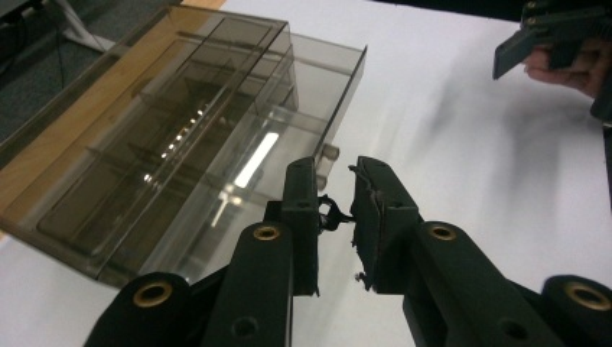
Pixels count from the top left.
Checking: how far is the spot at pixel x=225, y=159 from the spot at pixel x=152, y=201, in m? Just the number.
0.058
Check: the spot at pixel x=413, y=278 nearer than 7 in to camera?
Yep.
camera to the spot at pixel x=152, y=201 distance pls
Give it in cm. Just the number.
19.7
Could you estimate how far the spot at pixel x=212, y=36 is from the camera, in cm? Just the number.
28.0
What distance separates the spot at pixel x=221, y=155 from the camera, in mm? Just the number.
224
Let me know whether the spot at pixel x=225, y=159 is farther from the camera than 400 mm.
Nope.
